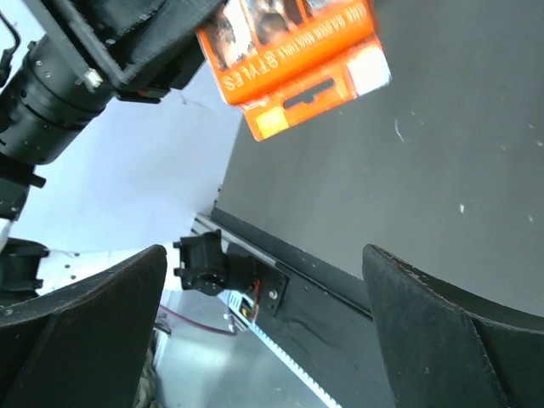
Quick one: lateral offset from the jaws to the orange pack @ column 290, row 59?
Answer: 1.4 centimetres right, more or less.
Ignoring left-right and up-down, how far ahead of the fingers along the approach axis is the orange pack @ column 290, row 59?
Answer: 10.3 centimetres more.
